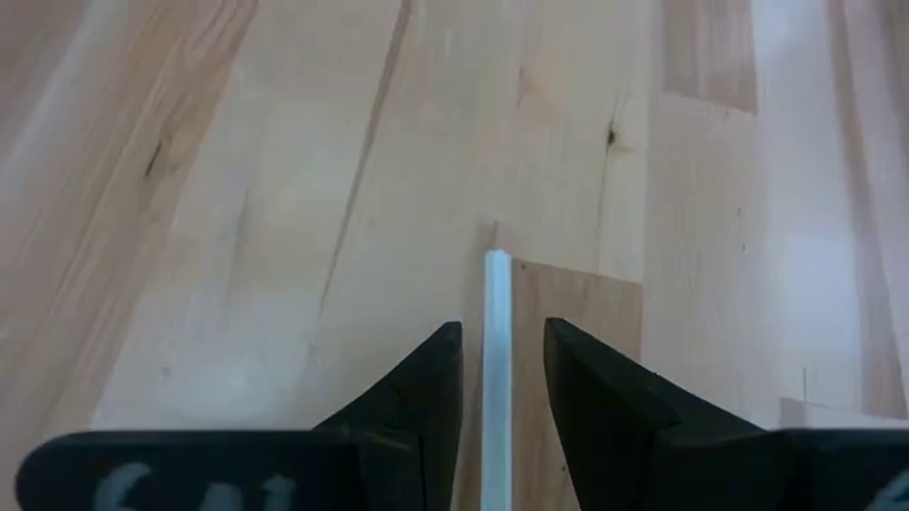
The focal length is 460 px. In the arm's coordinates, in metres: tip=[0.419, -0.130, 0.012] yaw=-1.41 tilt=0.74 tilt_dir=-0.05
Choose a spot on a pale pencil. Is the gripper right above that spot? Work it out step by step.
Pale pencil: pixel (496, 383)
Going straight down, the gripper lands at: (490, 348)
Gap right in the picture: about 0.002 m
Gap up in the picture: about -0.008 m
Picture right, in the arm's axes = (cos(yaw), sin(yaw)) = (cos(-1.41), sin(-1.41)) = (0.160, -0.987)
Picture up, in the arm's axes = (-sin(yaw), cos(yaw)) = (0.987, 0.160)
Move = gap right * picture right + gap up * picture up = 0.002 * (0.160, -0.987) + (-0.008) * (0.987, 0.160) = (-0.008, -0.003) m
Goal = tip + move = (0.419, -0.130) + (-0.008, -0.003) = (0.411, -0.133) m
Length of the move = sqrt((-0.008)^2 + (-0.003)^2) = 0.009 m
Lined up (within 0.02 m)? 0.009 < 0.02, so yes
